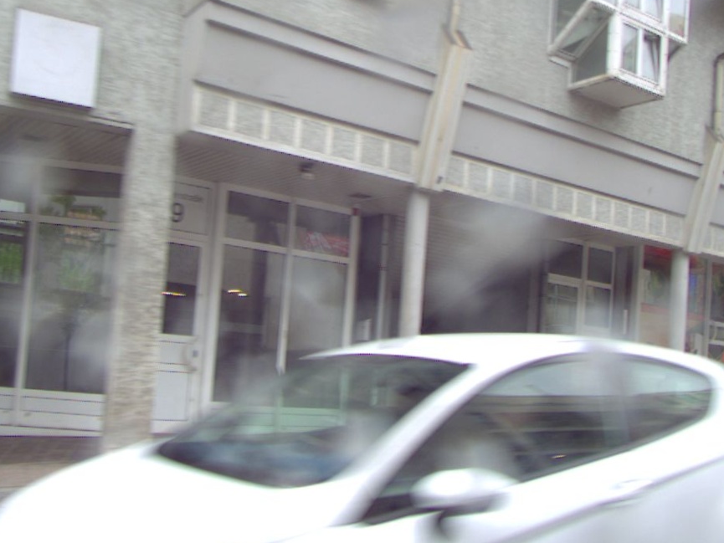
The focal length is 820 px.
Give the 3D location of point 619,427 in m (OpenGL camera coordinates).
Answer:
(1.17, -0.69, -3.90)

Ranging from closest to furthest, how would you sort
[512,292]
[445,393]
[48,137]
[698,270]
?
[445,393] < [48,137] < [512,292] < [698,270]

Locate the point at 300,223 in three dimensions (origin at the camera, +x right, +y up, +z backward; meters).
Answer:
(-1.05, 0.78, -13.96)

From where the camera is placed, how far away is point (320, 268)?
13.4 m

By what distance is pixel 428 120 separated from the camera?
10.1 m

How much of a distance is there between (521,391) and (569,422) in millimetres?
833

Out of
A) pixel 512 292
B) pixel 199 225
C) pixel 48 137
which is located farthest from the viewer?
pixel 512 292

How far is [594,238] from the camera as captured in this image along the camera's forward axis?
51.4ft

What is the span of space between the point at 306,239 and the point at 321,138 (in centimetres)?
449

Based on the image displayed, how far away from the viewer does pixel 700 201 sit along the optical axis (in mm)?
13509

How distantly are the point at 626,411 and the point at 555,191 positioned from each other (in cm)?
836

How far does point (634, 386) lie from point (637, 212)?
32.0 feet

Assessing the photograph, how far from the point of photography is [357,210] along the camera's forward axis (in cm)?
1267

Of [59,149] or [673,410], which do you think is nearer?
[673,410]

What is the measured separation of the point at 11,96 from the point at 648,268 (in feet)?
41.1

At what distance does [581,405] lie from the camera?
3817mm

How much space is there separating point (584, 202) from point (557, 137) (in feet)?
3.59

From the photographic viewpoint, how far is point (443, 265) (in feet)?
48.5

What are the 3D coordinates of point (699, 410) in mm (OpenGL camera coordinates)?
(1525, -613, -3910)

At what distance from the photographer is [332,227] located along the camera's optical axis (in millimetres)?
12383

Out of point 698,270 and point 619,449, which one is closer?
point 619,449

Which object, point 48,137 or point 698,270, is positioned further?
point 698,270

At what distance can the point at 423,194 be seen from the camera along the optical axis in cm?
1099
